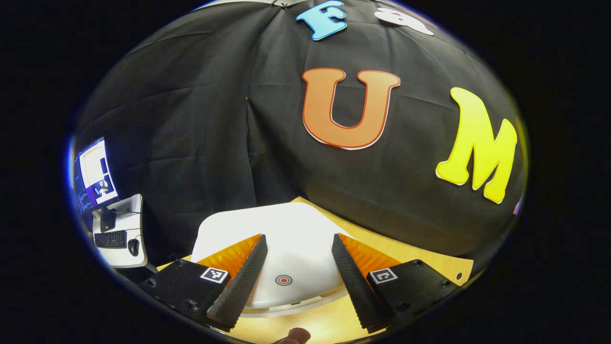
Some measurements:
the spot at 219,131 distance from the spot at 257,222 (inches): 22.2
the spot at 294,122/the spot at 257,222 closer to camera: spot at 257,222
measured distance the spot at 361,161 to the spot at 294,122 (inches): 10.5
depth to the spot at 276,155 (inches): 23.9
